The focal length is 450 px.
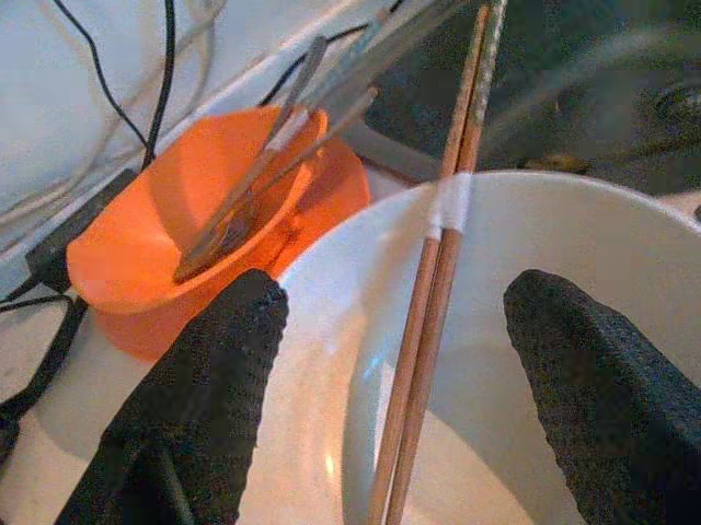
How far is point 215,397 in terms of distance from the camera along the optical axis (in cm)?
6.6

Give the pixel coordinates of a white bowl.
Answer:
(515, 275)

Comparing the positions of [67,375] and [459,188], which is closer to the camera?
[459,188]

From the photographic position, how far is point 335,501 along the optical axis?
14.4cm

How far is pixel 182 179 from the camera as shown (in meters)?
0.337

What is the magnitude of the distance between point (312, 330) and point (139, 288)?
6.21 inches

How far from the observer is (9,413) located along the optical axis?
1.040 feet

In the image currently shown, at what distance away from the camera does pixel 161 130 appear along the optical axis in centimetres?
42.4

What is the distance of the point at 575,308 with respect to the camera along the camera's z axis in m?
0.078

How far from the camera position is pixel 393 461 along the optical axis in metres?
0.133

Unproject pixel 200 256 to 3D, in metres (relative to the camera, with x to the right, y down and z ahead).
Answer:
(-0.101, -0.005, 0.291)

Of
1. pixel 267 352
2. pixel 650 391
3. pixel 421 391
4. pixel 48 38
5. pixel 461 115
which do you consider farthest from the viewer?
pixel 48 38

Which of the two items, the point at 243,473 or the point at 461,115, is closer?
the point at 243,473

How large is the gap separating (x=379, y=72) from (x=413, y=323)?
354 mm

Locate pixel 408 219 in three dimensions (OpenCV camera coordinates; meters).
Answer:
(0.021, -0.017, 0.172)

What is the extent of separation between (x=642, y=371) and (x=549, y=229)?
0.090 m

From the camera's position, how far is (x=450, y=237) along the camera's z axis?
0.150 metres

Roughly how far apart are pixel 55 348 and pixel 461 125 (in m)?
0.345
